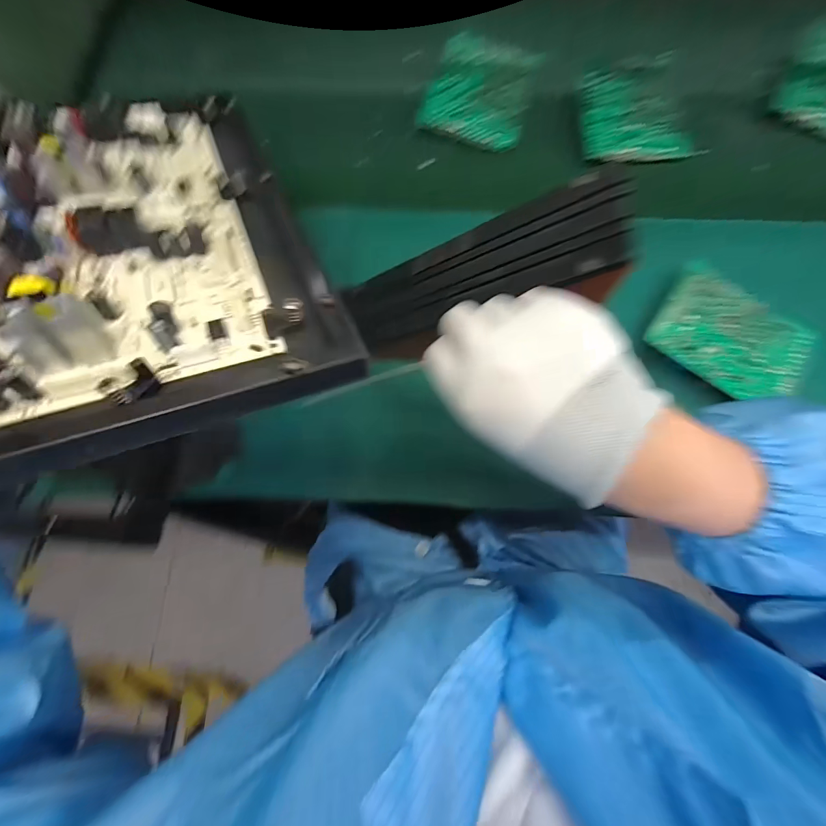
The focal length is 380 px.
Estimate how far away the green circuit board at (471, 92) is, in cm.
47.9
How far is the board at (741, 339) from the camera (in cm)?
38.1
